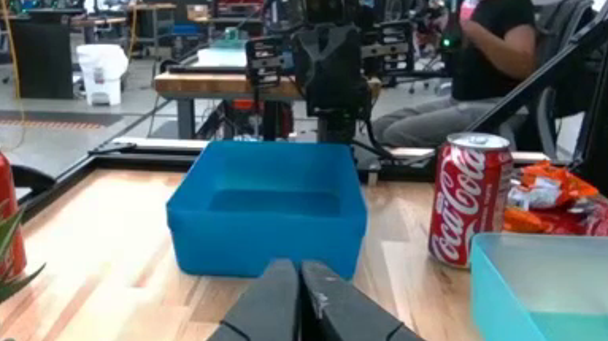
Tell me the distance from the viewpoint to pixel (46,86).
212.3 inches

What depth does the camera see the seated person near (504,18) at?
72.6 inches

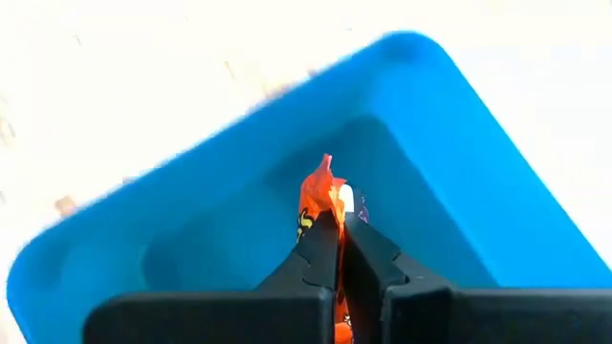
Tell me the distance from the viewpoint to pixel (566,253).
5.0 inches

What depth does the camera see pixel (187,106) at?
7.4 inches

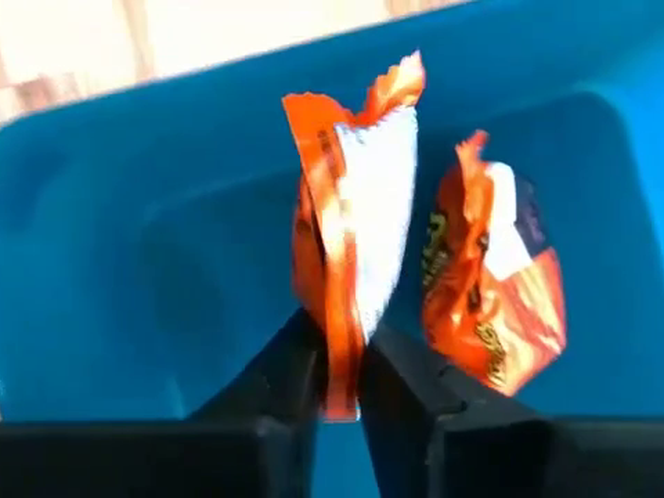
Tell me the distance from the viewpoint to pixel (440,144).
5.8 inches

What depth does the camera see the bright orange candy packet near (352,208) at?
3.1 inches

